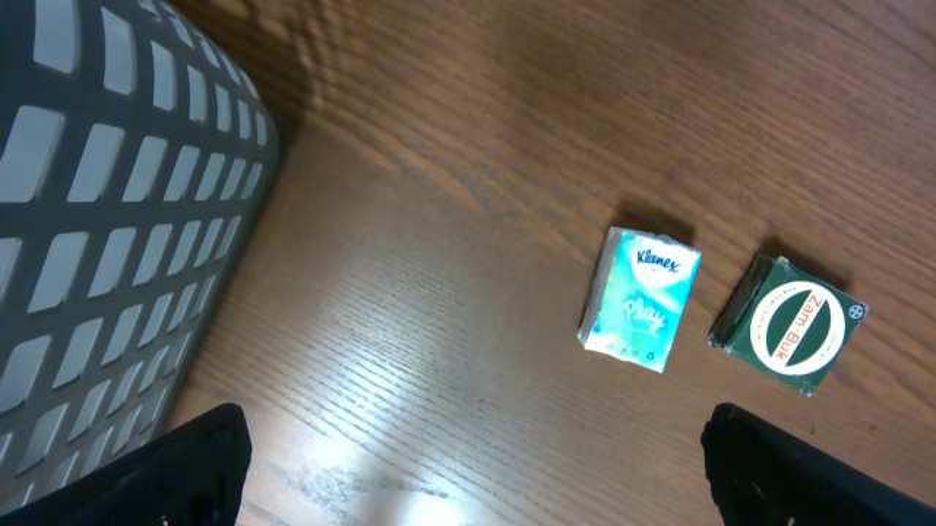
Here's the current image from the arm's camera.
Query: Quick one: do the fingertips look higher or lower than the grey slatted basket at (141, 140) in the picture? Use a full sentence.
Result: The fingertips are lower in the picture.
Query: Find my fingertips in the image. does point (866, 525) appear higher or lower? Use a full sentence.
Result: In the image, point (866, 525) appears lower than the fingertips.
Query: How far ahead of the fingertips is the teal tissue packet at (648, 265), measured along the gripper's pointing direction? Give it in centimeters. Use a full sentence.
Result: Counting only the direction the gripper points, the teal tissue packet at (648, 265) is ahead of the jaw tips by 17.5 centimeters.
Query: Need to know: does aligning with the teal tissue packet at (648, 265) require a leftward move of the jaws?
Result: No.
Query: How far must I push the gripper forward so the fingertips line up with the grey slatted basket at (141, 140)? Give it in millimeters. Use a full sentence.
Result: In the pointing direction, the distance still to close between the jaws and the grey slatted basket at (141, 140) is 84 millimeters.
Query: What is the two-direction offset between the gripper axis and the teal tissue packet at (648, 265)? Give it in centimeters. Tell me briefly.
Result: Shift 10.2 centimeters to the right and 4.9 centimeters down.
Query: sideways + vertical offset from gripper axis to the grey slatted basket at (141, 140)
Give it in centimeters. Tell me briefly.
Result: It's 10.7 centimeters to the left and 4.1 centimeters up.
